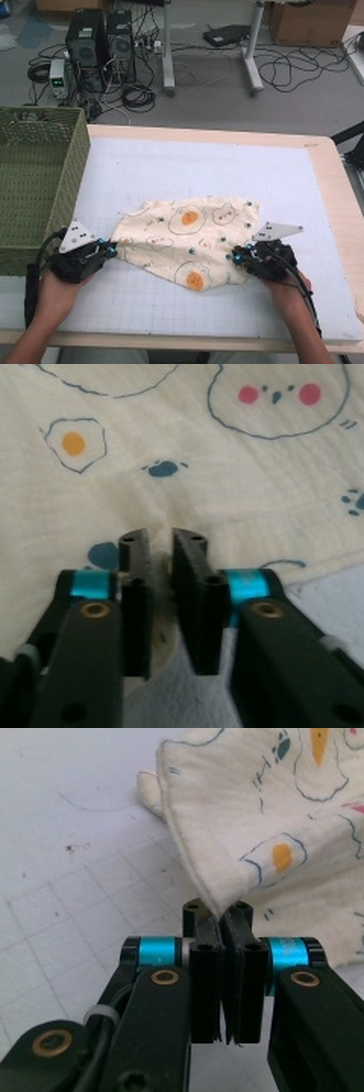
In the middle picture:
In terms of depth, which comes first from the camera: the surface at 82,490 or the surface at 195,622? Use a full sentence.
Checking the surface at 82,490 against the surface at 195,622, the one with less depth is the surface at 195,622.

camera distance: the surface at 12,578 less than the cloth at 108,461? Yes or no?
Yes.

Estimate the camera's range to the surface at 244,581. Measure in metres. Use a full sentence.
The surface at 244,581 appears at a camera distance of 0.079m.

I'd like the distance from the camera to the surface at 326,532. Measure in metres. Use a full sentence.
In this image, the depth of the surface at 326,532 is roughly 0.124m.

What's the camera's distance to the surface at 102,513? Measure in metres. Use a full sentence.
The estimated depth of the surface at 102,513 from the camera is 0.108m.

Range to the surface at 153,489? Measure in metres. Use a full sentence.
The distance between the lens and the surface at 153,489 is 0.112m.

